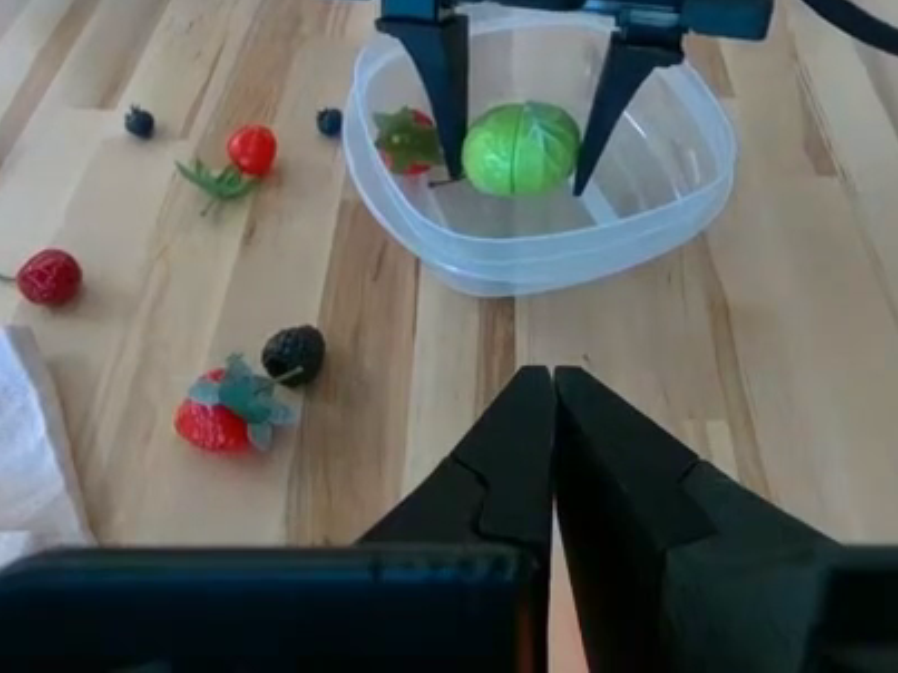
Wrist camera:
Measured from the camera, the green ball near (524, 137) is 29.5 centimeters away.
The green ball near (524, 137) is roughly 4.7 centimeters across.
